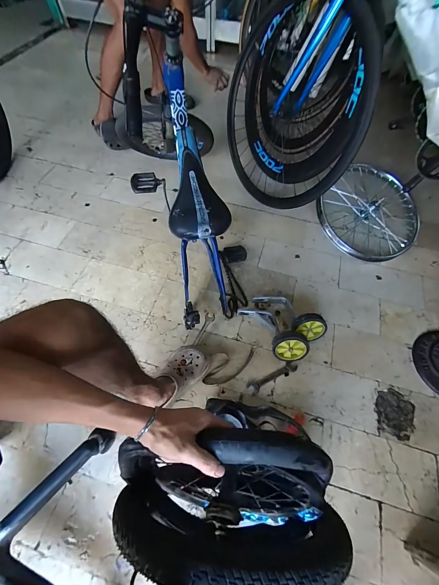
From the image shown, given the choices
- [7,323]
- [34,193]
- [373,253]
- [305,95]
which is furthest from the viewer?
[34,193]

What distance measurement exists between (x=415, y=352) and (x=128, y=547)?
893mm

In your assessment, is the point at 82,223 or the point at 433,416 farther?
the point at 82,223

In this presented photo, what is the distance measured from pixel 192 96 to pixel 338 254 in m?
1.284

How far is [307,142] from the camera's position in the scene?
118.7 cm

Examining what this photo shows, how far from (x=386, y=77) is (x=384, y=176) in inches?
20.97

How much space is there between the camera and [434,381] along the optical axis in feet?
2.643

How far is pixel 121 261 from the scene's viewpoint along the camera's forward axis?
3.313 ft

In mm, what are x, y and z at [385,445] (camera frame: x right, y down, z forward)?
(445, 411, 726)

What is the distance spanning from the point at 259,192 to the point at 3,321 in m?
1.064

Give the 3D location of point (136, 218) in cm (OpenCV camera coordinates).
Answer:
(-34.3, -30.5, 111.6)

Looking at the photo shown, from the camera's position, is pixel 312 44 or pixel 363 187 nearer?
pixel 312 44

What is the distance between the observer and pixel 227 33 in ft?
5.175

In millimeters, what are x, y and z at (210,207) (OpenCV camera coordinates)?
(-19, -185, 589)

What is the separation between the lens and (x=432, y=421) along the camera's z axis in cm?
75.4

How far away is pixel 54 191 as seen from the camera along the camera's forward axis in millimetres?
1200

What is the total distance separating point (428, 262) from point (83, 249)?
1316 millimetres

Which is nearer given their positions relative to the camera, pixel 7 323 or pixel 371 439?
pixel 7 323

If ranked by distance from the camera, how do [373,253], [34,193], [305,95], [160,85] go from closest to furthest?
[305,95] → [373,253] → [34,193] → [160,85]

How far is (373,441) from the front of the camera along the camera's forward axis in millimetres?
729

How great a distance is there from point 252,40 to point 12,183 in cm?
113.0

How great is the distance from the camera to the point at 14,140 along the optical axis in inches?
51.68

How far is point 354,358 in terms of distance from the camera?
0.842m
